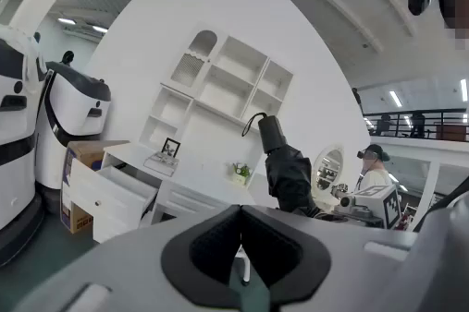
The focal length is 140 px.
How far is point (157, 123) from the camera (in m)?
1.218
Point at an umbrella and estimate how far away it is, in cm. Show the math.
Position in the image: (287, 166)
Endpoints: (266, 172), (309, 160)
Apparent size = sqrt((309 - 266)**2 + (172 - 160)**2) = 45 px
Physical size ~ 6.1 cm
Depth = focal length * physical size / apparent size = 140 * 6.1 / 45 = 19.0 cm
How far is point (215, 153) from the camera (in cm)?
135.1
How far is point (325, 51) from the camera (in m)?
1.644
